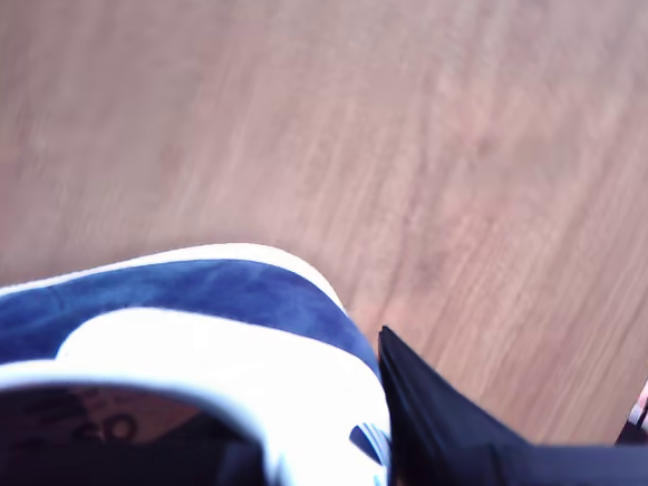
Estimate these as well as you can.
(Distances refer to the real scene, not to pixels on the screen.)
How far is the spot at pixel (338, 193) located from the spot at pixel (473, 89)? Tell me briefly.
5.4 cm or so.
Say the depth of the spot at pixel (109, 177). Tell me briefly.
Somewhere near 15.8 cm.
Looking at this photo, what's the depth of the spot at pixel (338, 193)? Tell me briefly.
It's 16.3 cm away.
